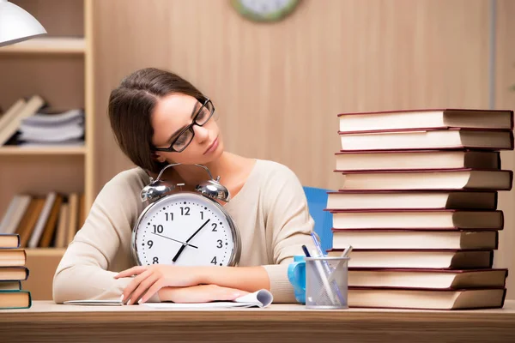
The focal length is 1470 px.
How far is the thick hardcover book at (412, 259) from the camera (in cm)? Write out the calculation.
Edges: (349, 260), (493, 259)
Real span: about 28.8 cm
Apparent span = sqrt((493 - 349)^2 + (260 - 259)^2) = 144 px
Distance = focal length * real span / apparent span = 1470 * 28.8 / 144 = 294.0 cm
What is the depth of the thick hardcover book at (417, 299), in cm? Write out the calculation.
Edges: (348, 298), (504, 299)
Real span: about 31.0 cm
Apparent span = sqrt((504 - 348)^2 + (299 - 298)^2) = 156 px
Distance = focal length * real span / apparent span = 1470 * 31.0 / 156 = 292.1 cm
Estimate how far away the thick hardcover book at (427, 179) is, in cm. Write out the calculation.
Edges: (343, 179), (513, 179)
Real span: about 34.2 cm
Apparent span = 513 - 343 = 170 px
Distance = focal length * real span / apparent span = 1470 * 34.2 / 170 = 295.7 cm
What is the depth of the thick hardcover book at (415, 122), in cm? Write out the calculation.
Edges: (339, 122), (513, 117)
Real span: about 35.4 cm
Apparent span = sqrt((513 - 339)^2 + (122 - 117)^2) = 174 px
Distance = focal length * real span / apparent span = 1470 * 35.4 / 174 = 299.1 cm
